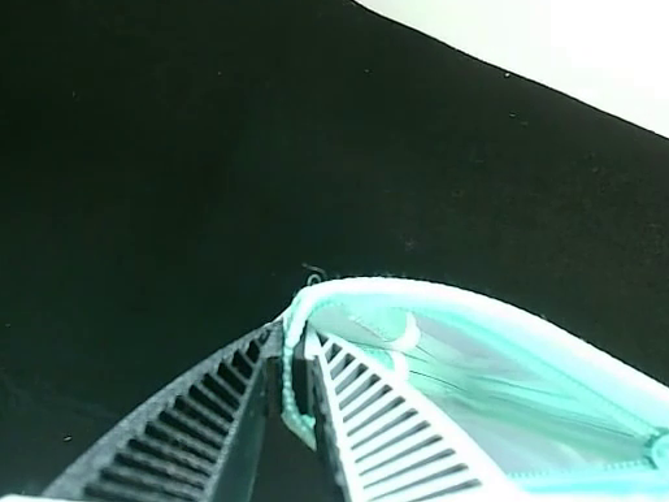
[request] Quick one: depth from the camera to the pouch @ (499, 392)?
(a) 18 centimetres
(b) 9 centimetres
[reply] (a) 18 centimetres
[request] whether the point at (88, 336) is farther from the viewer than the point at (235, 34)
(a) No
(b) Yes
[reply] (a) No
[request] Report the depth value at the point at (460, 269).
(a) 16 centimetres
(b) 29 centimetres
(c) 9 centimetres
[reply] (b) 29 centimetres
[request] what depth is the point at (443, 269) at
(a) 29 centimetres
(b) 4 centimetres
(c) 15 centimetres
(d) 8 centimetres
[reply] (a) 29 centimetres
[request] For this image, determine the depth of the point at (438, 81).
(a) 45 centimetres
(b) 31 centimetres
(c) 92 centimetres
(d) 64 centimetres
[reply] (b) 31 centimetres
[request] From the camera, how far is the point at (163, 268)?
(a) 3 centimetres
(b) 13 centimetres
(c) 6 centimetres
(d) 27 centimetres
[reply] (d) 27 centimetres
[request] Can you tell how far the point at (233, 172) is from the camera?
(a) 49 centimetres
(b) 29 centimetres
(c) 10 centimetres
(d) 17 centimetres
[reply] (b) 29 centimetres
